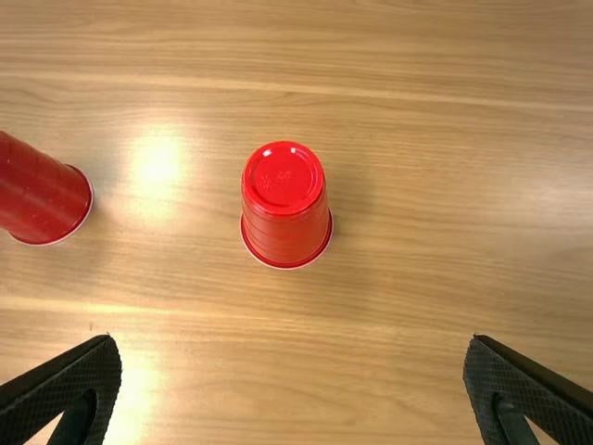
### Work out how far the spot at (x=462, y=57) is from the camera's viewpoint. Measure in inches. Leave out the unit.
17.6

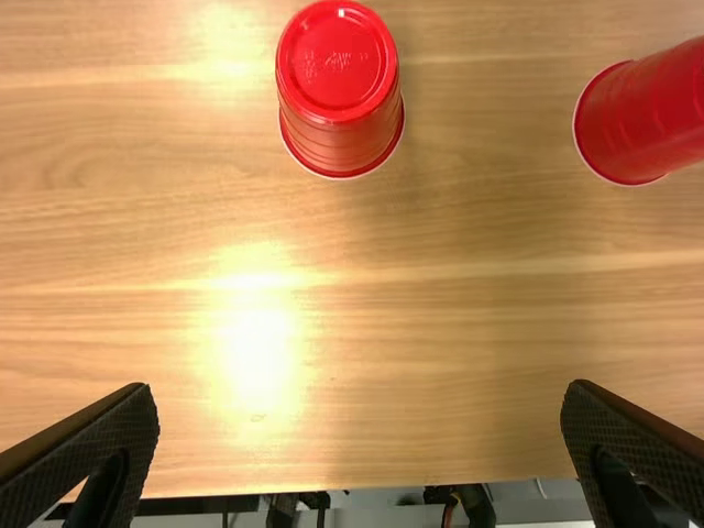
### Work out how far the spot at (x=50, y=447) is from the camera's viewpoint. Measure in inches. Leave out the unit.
2.4

